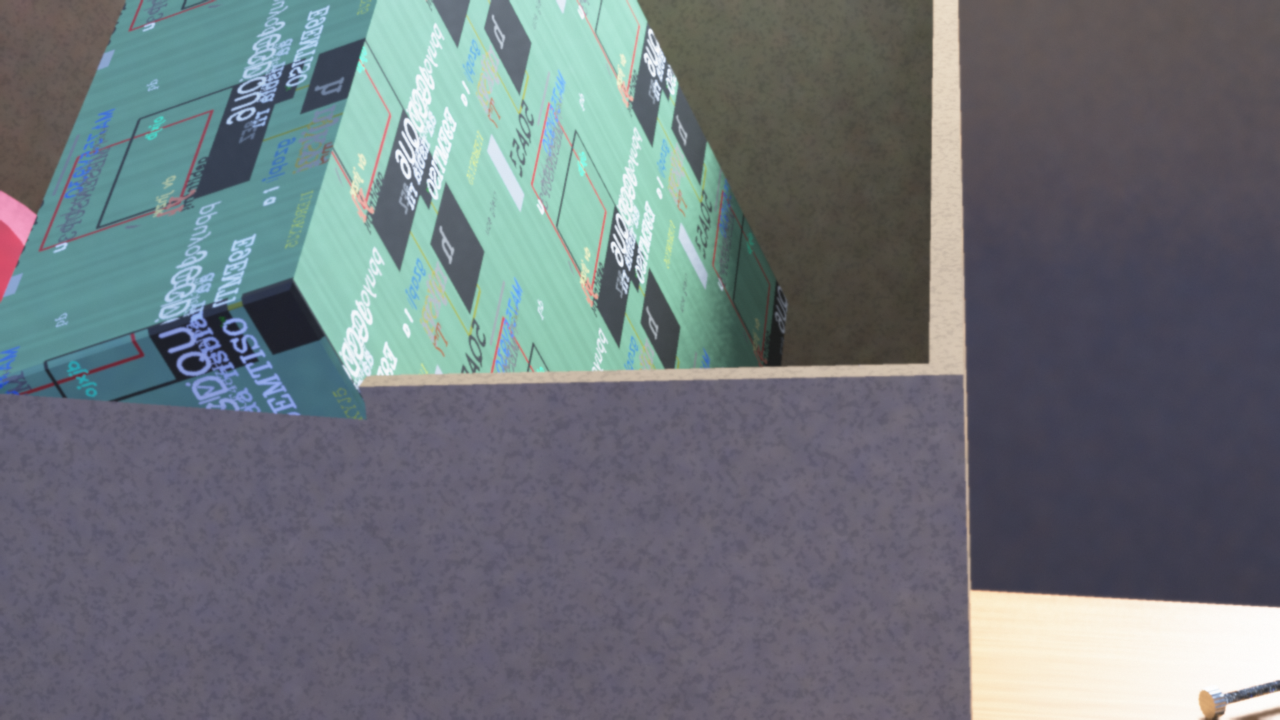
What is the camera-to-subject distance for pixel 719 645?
1.783 feet

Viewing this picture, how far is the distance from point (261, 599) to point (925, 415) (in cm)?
10.8

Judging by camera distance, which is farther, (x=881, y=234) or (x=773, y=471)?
(x=881, y=234)

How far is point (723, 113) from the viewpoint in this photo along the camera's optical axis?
2.692 ft

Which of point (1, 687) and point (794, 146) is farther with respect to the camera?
point (794, 146)

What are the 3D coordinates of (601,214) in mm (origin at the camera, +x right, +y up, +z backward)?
(-7, 28, -668)

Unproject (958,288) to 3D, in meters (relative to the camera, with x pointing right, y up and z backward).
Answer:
(0.051, 0.012, -0.565)

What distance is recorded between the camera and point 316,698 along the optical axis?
0.55 m

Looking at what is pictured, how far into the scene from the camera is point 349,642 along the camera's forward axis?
0.55m

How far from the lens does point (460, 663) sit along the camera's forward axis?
1.798 ft

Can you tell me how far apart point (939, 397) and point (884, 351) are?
0.31 m

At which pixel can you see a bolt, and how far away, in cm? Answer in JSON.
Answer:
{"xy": [1220, 700], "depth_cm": 80.2}

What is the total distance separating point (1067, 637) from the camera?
85.3cm

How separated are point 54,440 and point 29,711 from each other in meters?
0.05

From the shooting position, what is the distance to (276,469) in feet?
1.77

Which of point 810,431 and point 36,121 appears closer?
point 810,431

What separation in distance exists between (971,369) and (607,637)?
24.56 inches

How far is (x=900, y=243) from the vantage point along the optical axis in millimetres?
827
